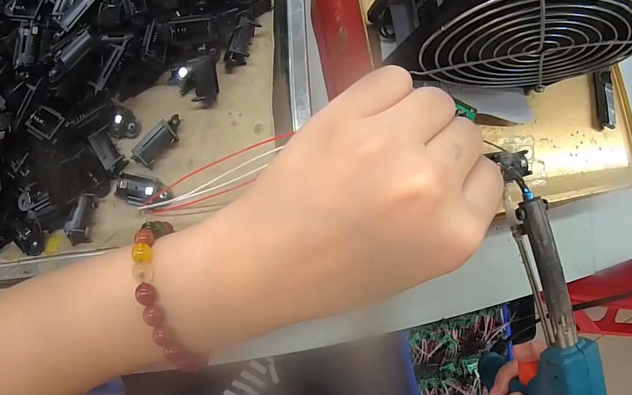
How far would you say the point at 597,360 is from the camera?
0.444ft

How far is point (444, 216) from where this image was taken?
0.338ft

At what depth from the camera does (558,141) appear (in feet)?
0.682

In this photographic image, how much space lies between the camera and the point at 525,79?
0.581ft

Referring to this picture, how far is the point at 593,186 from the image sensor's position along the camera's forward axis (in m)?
0.211

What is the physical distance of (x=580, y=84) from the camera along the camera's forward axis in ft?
0.724

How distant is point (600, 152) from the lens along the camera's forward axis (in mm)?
216

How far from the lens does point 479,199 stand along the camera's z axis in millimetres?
116

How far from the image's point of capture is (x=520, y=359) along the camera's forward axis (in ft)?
0.631
